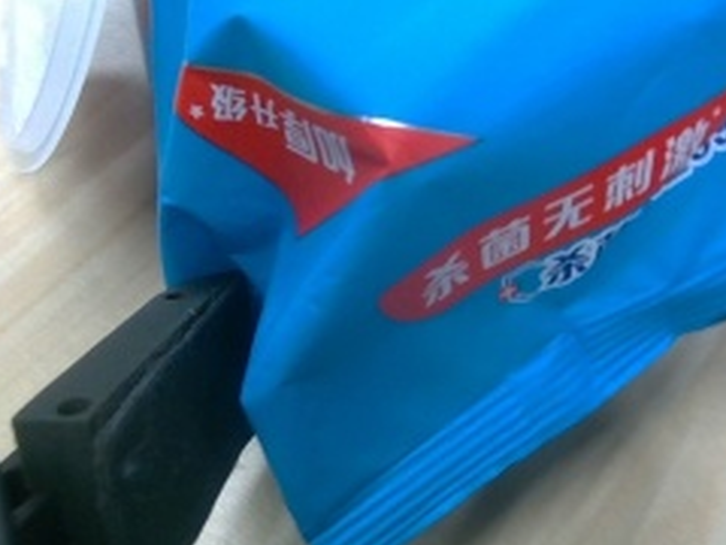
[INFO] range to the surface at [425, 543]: 0.11 m
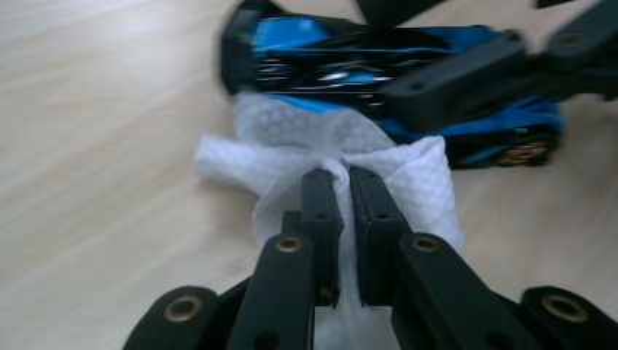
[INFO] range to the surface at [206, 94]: 0.14 m
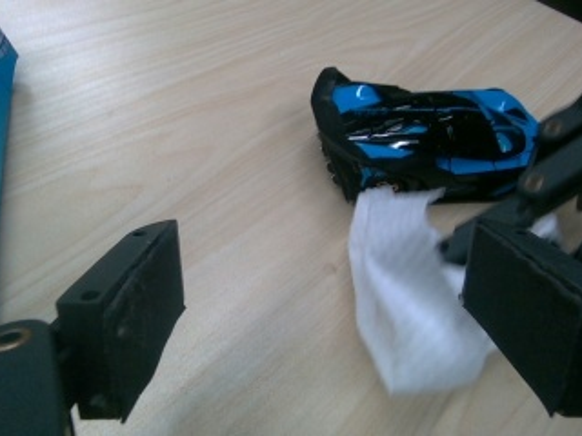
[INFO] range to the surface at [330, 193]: 0.20 m
